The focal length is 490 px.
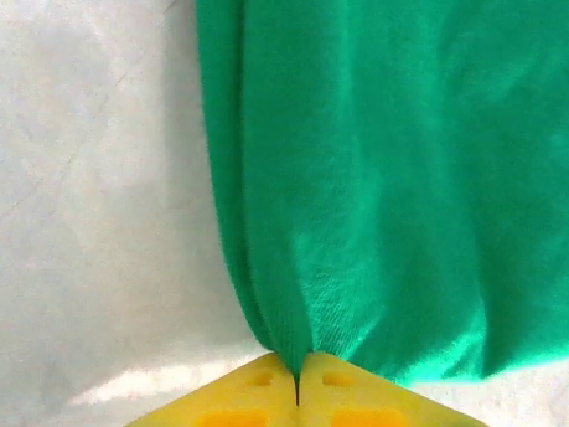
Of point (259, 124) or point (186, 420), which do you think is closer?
point (186, 420)

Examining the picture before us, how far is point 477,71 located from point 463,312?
0.063 metres

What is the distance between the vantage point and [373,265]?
113 millimetres

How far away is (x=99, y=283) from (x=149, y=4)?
0.178 feet

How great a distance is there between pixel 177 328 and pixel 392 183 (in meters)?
0.059

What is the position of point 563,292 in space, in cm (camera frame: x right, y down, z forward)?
(8.1, 2.3, 14.0)

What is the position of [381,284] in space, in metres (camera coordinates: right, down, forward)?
(0.023, 0.017, 0.114)

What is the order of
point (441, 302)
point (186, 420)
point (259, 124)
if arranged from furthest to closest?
point (441, 302) → point (259, 124) → point (186, 420)

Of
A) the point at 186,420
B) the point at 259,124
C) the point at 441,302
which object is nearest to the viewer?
the point at 186,420

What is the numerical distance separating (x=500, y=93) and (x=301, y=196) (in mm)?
69

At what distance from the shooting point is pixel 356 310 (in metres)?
0.110

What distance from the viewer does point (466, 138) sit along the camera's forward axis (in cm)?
12.7

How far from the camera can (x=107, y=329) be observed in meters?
0.099

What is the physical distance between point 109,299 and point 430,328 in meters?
0.074

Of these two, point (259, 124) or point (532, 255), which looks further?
point (532, 255)

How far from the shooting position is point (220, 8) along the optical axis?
0.094 meters

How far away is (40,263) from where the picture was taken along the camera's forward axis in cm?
9.1

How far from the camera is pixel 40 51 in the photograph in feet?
0.273

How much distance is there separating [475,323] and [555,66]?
76mm

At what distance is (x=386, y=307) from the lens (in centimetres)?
11.6

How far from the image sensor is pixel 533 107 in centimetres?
13.4

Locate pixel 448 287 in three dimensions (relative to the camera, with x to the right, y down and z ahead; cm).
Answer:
(4.1, 1.8, 12.1)
